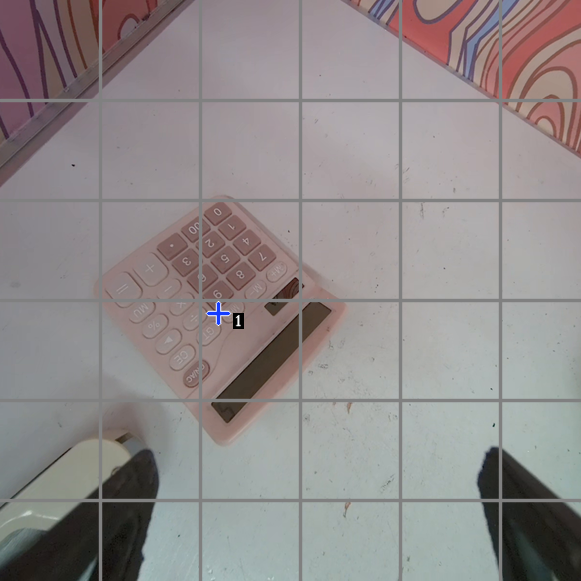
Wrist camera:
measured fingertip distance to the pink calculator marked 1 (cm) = 15.5
